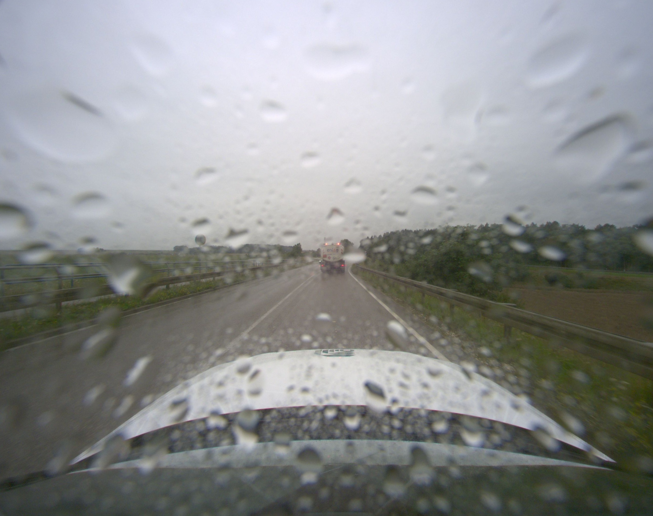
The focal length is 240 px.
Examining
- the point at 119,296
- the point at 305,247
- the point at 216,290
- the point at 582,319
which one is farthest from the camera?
the point at 582,319

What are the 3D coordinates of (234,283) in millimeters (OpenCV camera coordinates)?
(-5801, 1600, 14756)

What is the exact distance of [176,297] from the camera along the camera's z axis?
9225 mm

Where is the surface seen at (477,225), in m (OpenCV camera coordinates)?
(8.74, -1.84, 14.60)

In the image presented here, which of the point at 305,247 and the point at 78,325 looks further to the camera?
the point at 305,247

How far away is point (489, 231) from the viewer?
1358 centimetres

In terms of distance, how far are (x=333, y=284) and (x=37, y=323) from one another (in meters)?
20.0

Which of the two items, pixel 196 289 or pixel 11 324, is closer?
pixel 11 324

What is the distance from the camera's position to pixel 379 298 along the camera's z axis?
8835 mm

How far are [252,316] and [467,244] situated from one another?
1303cm

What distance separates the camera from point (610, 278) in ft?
257

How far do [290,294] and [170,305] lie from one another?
422 centimetres

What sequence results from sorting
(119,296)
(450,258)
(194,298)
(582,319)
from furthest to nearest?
(582,319) > (450,258) > (194,298) > (119,296)

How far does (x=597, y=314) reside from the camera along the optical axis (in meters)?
42.6

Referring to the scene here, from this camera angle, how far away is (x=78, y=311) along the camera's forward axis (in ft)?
20.8

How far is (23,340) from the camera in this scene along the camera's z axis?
457 centimetres

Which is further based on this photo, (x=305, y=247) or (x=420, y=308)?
(x=305, y=247)

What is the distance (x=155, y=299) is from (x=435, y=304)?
30.0 feet

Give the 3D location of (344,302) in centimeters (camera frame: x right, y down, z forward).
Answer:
(45, 152, 821)

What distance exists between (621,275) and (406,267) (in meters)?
109

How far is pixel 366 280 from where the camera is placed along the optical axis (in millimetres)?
16692

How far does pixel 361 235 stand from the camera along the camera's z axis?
78.5 feet

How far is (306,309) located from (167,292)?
637 cm
